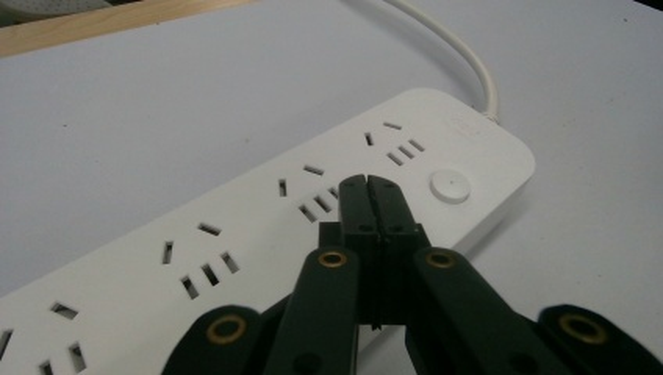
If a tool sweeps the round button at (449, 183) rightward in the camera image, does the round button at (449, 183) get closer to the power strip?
no
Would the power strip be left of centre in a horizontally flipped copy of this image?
no
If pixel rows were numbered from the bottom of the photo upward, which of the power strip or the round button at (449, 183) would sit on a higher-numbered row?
the round button
